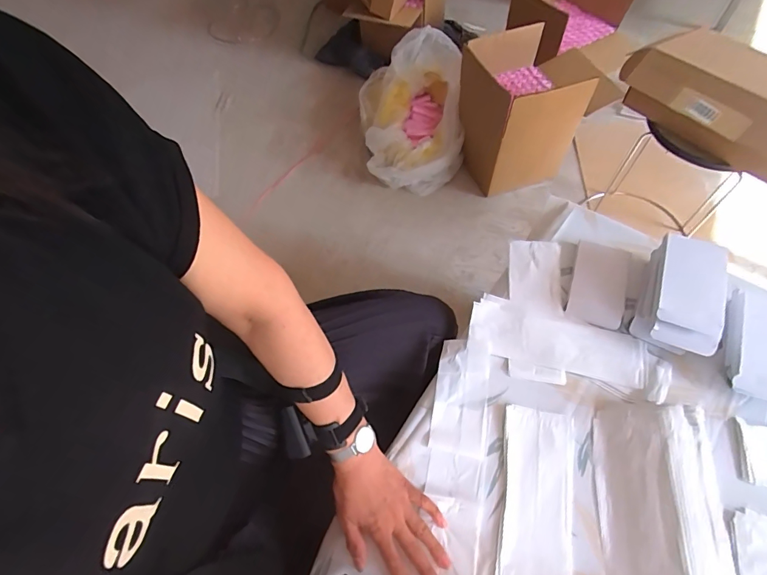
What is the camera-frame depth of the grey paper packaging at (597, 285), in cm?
69.4
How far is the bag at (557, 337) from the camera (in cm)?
65.1
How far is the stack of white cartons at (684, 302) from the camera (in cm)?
63.4
